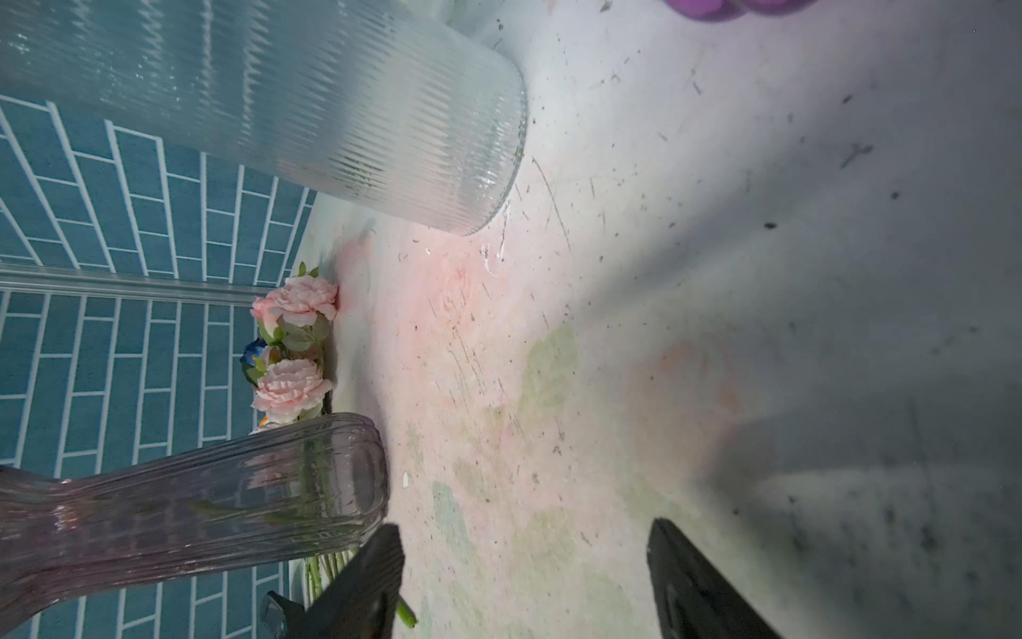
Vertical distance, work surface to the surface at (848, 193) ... 0.00 meters
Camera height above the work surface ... 0.11 meters
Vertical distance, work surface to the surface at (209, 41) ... 0.12 meters
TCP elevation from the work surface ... 0.05 meters
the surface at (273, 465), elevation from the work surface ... 0.08 meters
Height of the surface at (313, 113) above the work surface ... 0.09 meters
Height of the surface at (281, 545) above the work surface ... 0.07 meters
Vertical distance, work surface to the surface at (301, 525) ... 0.06 meters
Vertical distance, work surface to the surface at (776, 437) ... 0.00 meters
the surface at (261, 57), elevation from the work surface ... 0.10 meters
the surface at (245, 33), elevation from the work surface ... 0.11 meters
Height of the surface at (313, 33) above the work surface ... 0.09 meters
